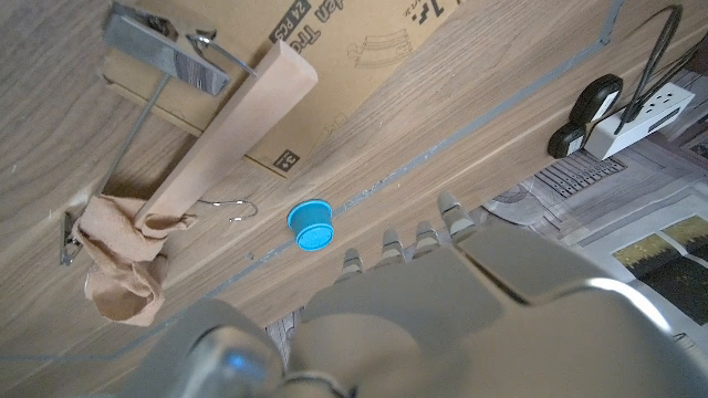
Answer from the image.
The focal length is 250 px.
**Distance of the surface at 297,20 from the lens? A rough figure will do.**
16 cm.

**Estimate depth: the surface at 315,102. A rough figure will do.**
20 cm.

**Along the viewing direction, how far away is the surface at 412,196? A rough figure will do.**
47 cm.

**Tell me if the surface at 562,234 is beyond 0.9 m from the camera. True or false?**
False.

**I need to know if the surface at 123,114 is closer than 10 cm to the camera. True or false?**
False.

